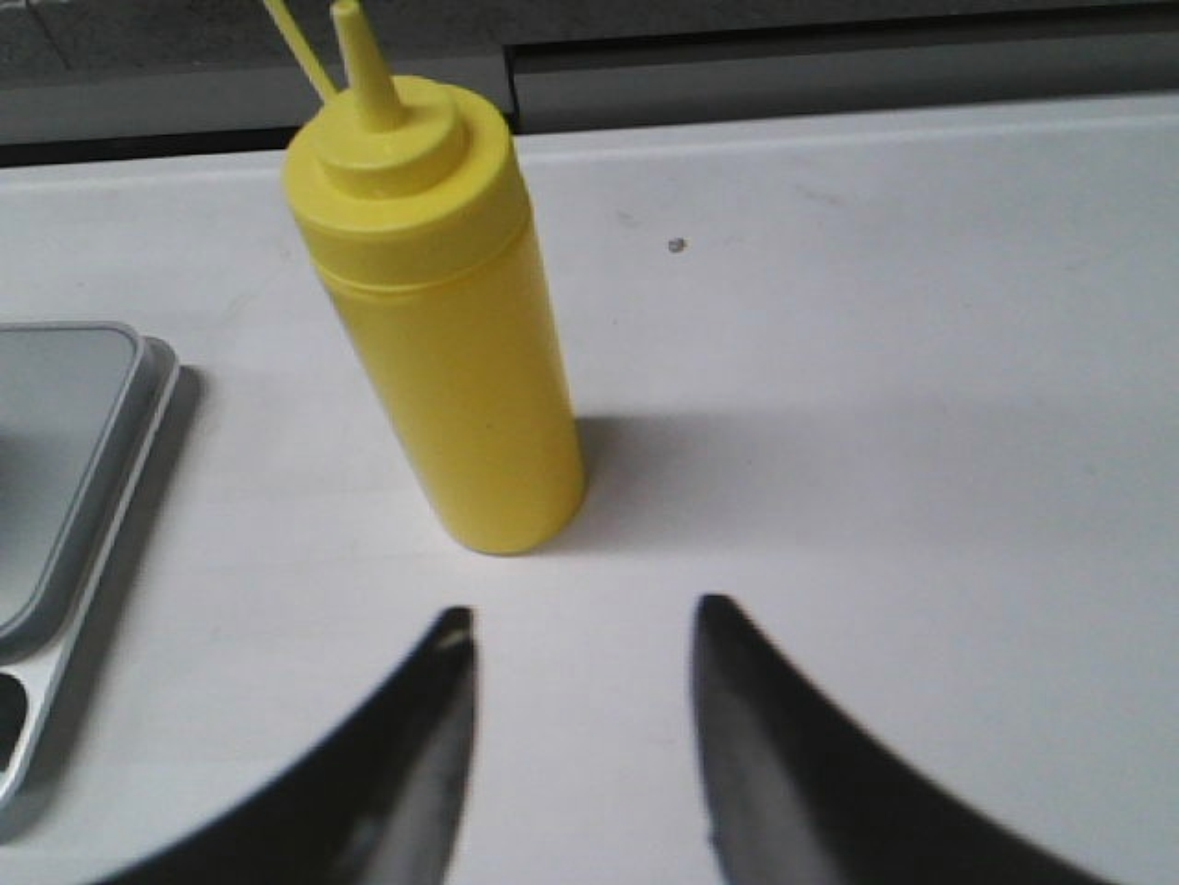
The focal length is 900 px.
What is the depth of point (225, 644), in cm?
33.8
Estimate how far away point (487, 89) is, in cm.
48.8
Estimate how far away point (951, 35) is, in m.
0.465
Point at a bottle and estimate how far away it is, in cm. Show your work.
Location: (402, 183)
Edge pixels: (339, 313), (536, 232)
Size in the image = √((536 − 339)² + (313 − 232)²) = 213 px
Physical size ≈ 5.7 cm
Depth = focal length × physical size / size in the image = 900 × 5.7 / 213 = 24.1 cm
